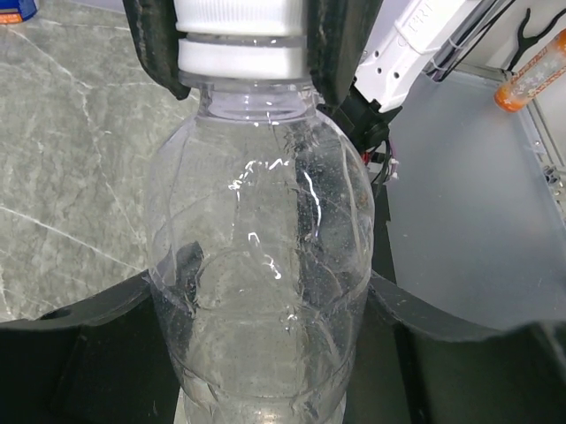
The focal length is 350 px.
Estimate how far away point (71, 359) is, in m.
0.060
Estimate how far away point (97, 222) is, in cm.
43.2
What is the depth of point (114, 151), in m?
0.480
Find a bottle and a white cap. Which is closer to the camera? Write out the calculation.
Bottle: at (546, 65), depth ≈ 66.3 cm
White cap: at (278, 18), depth ≈ 5.8 cm
Comparison: 5.8 < 66.3
Answer: white cap
